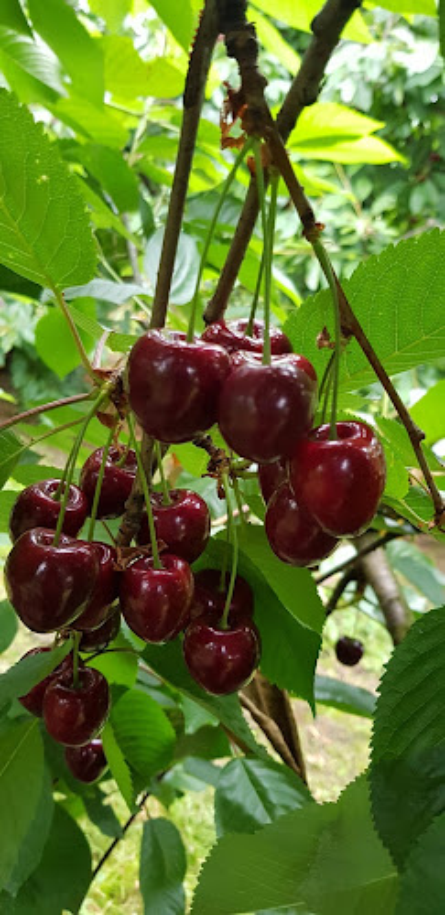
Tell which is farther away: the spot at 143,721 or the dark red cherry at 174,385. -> spot at 143,721
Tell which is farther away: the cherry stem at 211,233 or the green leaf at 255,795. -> green leaf
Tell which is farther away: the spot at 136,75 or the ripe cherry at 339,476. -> spot at 136,75
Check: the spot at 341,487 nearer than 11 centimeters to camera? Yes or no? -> No.
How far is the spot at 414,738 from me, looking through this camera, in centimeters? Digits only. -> 30.5
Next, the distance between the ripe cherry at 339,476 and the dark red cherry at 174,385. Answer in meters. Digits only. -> 0.039
